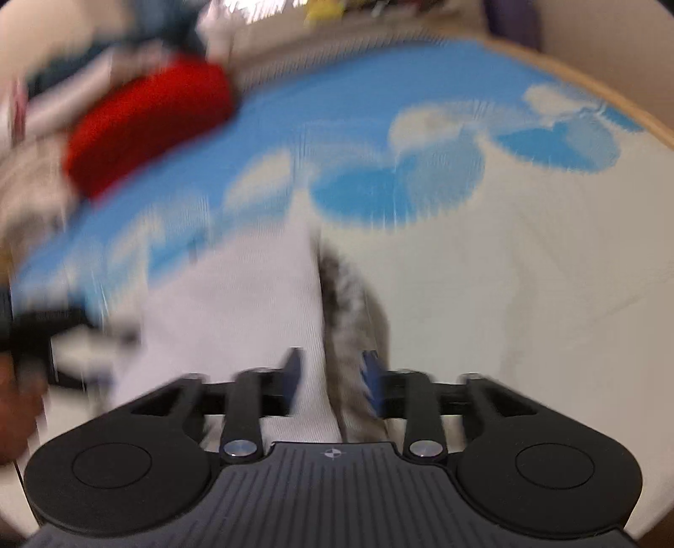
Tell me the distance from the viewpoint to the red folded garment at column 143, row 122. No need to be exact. approx. 67 cm
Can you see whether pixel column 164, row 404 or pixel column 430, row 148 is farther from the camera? pixel column 430, row 148
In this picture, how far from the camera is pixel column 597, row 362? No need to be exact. approx. 19 cm
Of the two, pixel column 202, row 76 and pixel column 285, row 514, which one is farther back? pixel column 202, row 76
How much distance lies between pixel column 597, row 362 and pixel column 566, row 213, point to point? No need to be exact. approx. 19 cm
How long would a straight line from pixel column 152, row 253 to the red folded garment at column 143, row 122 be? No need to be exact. approx. 46 cm
